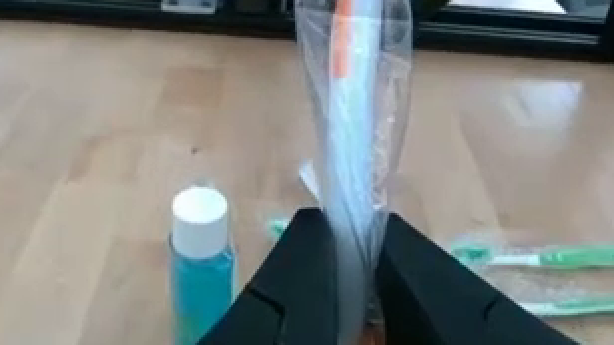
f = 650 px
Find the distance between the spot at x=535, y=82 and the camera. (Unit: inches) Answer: ~23 inches
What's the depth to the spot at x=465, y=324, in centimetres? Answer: ~7 centimetres
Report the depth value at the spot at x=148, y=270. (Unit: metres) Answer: ~0.35 metres
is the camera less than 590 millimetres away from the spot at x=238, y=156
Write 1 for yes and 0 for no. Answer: 1
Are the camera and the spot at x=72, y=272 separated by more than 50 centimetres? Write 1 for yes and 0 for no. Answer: 0
